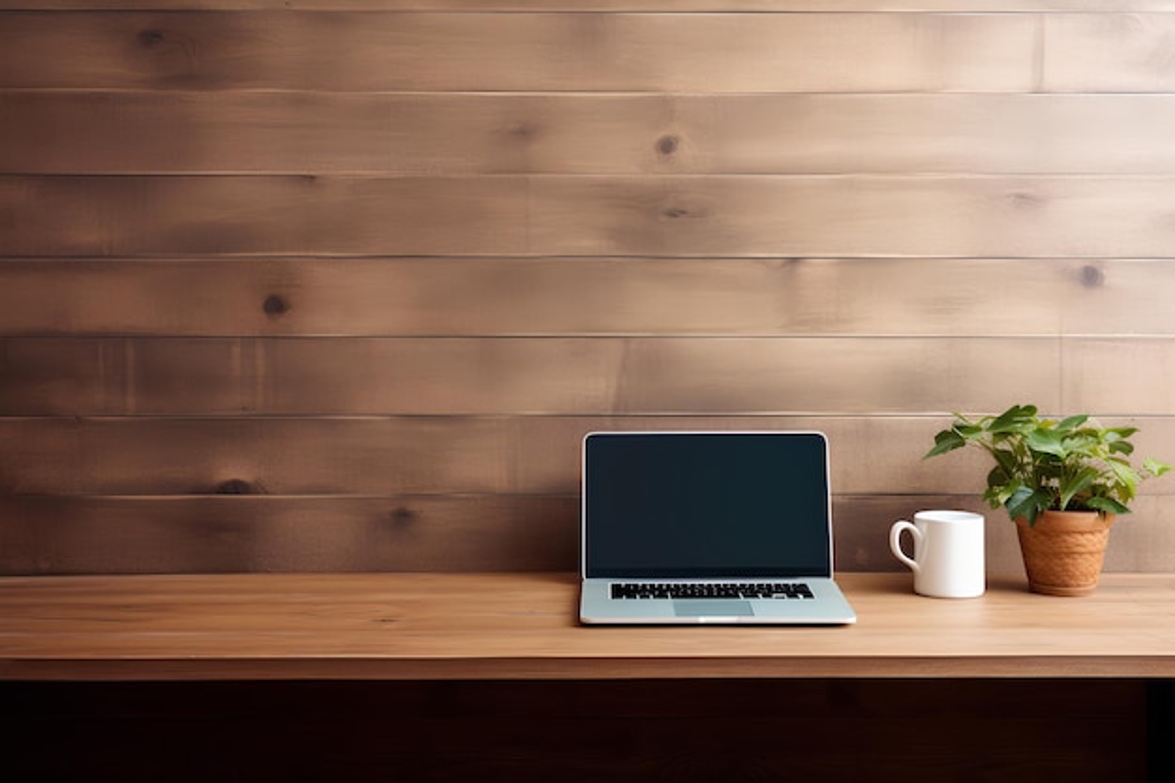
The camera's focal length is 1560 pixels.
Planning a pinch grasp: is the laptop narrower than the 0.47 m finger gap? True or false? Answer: true
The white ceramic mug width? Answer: 0.11 m
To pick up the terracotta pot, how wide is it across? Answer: 0.11 m
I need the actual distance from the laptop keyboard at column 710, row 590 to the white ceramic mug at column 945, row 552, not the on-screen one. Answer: 0.29 m
